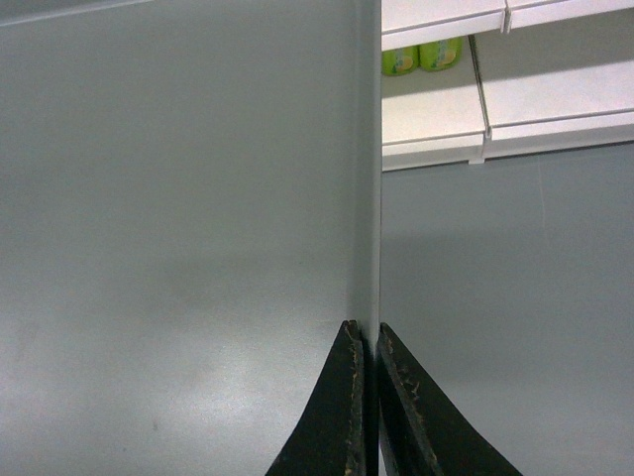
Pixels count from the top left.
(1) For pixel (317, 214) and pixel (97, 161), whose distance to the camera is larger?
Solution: Pixel (97, 161)
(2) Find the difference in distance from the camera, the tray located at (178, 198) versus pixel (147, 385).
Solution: 2.0 cm
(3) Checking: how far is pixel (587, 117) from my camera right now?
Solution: 89.6 cm
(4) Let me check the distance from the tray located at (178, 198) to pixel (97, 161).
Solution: 4.0 cm
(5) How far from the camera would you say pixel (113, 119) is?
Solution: 15.3 cm
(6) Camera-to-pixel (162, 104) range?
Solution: 15.0 cm
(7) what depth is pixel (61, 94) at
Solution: 16.3 cm
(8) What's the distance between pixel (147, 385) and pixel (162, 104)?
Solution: 10.1 cm
